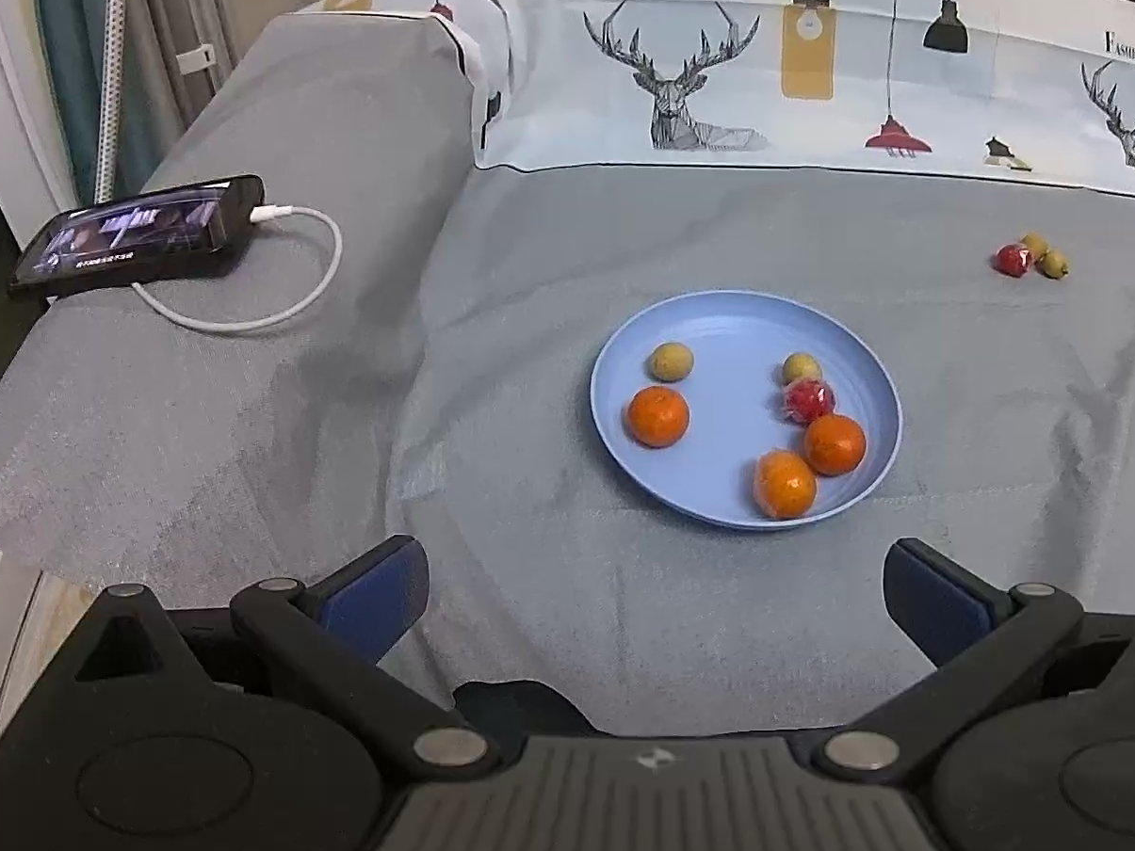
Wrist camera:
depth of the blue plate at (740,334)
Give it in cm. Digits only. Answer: 49.5
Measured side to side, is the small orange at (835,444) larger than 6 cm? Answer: no
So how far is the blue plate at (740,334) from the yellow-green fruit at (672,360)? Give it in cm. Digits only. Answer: 6.3
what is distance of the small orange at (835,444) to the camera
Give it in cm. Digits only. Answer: 40.7
